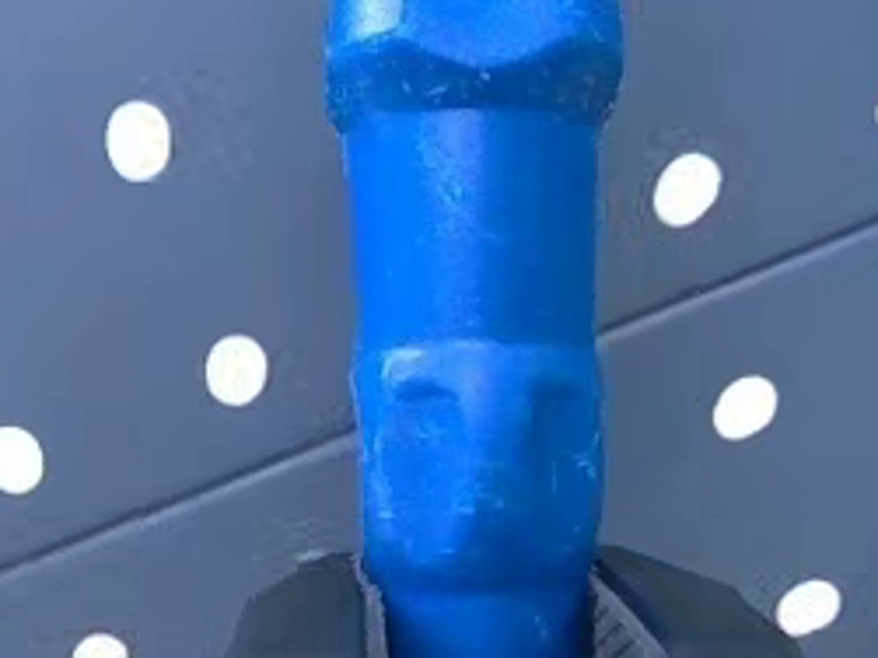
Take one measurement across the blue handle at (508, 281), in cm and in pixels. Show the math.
Real size: about 1.5 cm
Edges: (358, 281), (592, 281)
Size in the image = 592 - 358 = 234 px
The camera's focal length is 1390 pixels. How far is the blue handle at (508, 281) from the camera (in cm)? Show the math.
Distance from the camera = focal length * real size / size in the image = 1390 * 1.5 / 234 = 8.9 cm
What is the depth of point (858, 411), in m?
0.146
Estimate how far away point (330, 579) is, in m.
0.089
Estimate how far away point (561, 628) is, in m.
0.089
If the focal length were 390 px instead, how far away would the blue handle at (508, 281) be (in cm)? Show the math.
Distance from the camera = focal length * real size / size in the image = 390 * 1.5 / 234 = 2.5 cm
